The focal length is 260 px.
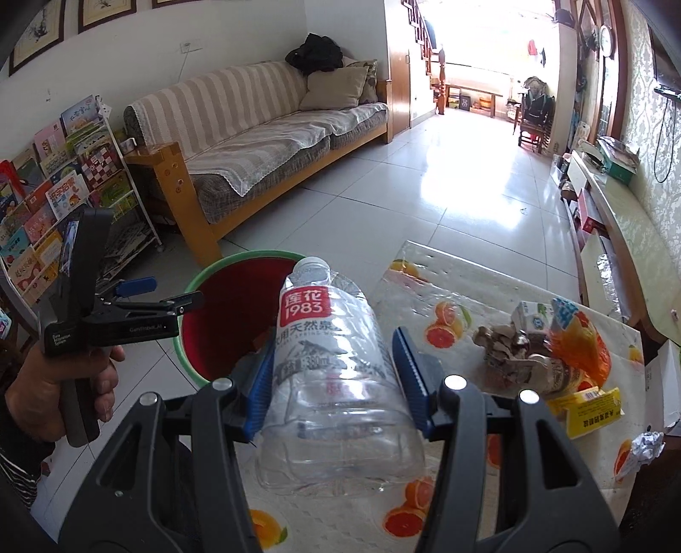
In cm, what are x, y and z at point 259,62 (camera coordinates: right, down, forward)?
(-61.2, -157.5, 149.8)

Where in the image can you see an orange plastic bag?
[576, 345]

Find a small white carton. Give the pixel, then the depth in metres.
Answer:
(530, 317), 0.263 metres

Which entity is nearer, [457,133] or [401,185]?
[401,185]

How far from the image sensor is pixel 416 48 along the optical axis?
2000 mm

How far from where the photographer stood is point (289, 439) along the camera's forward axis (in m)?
0.065

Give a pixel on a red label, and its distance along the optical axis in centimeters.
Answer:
(306, 303), 10.8 centimeters

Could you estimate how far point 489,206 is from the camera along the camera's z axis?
1.306m

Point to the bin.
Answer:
[221,310]

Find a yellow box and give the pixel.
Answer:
[593, 410]

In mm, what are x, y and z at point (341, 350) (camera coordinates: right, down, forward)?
(1, 29, 88)

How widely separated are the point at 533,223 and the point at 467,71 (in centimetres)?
364.9

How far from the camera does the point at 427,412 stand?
6.9cm

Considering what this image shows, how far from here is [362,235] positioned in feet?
3.847

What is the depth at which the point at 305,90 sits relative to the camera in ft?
5.672

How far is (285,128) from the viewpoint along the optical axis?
1.320m

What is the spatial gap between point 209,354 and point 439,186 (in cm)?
153.5

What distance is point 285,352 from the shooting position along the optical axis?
3.54 inches

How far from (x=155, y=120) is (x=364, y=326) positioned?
1504 mm

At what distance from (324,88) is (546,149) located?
245.6cm

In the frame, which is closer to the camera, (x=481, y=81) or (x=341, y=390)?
(x=341, y=390)

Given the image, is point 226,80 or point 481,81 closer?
point 226,80
